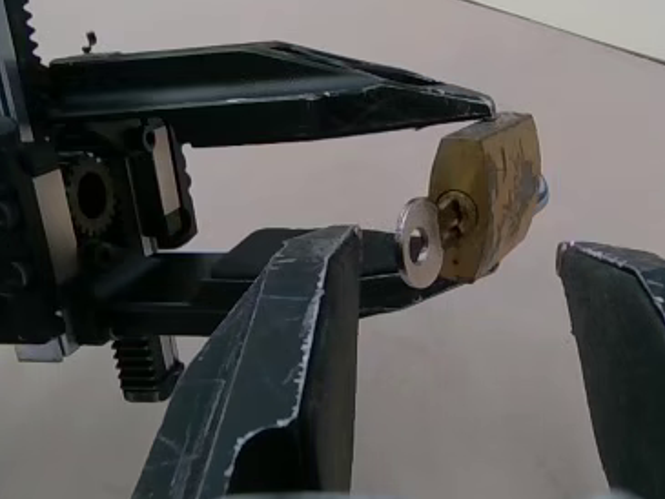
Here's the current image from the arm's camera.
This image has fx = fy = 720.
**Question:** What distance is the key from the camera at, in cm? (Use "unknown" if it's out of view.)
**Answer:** 13.0 cm

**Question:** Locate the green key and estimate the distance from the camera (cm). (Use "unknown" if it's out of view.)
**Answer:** unknown

